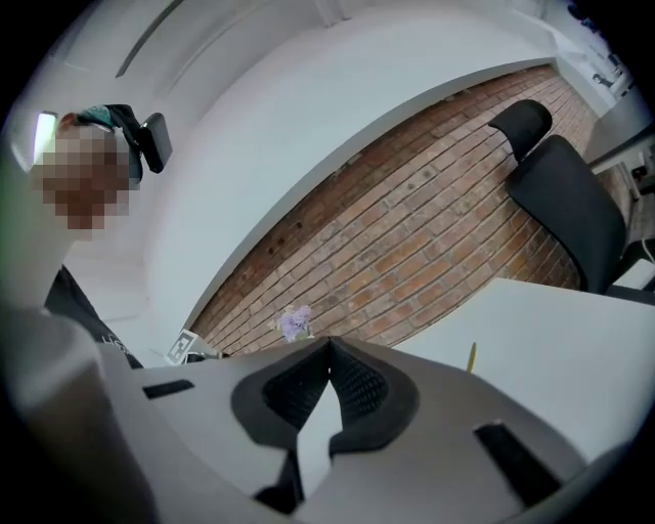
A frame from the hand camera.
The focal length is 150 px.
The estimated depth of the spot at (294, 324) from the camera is 49 centimetres.
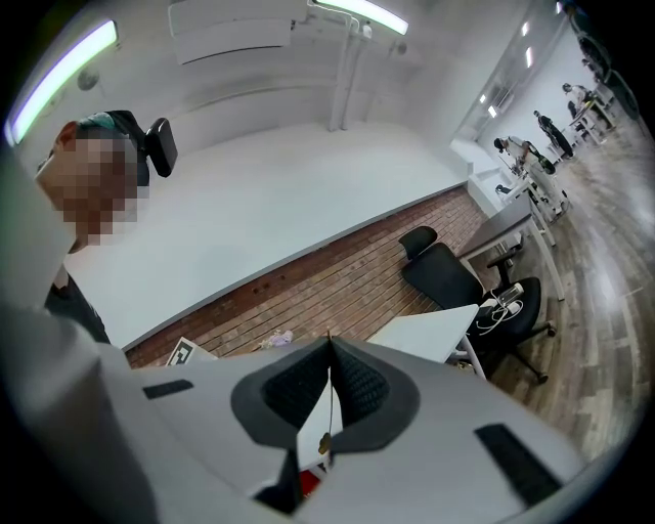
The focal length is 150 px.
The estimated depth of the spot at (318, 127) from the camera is 167 centimetres.
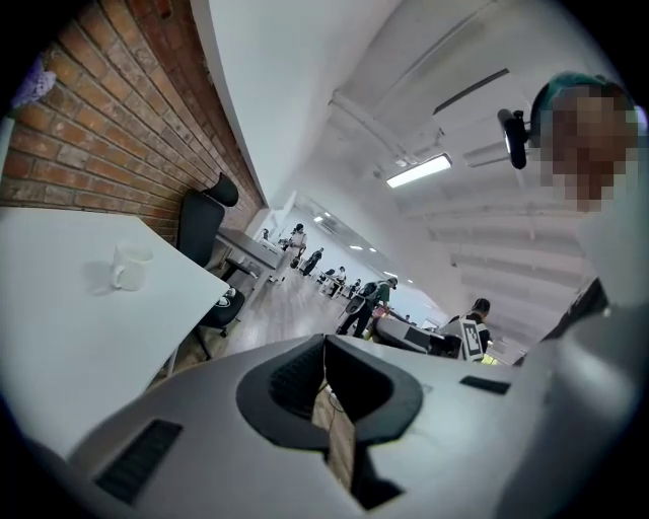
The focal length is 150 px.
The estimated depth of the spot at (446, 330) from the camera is 19 centimetres.
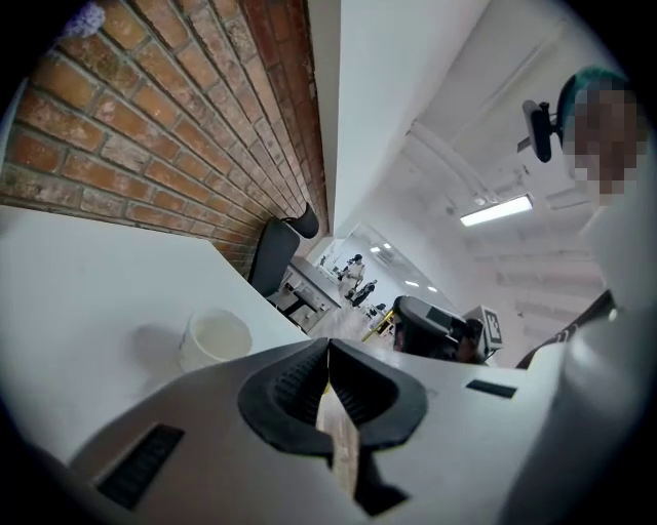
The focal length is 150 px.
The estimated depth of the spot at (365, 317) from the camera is 498 centimetres.
